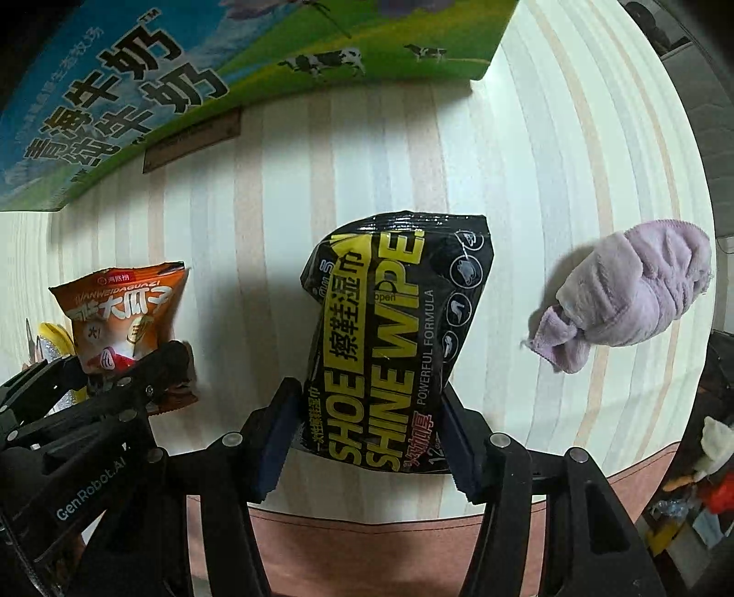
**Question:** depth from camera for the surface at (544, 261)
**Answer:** about 103 mm

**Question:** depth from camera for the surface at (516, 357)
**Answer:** about 112 mm

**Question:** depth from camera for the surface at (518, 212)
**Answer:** about 100 mm

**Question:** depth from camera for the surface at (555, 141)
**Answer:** about 90 mm

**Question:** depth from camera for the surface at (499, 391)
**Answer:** about 116 mm

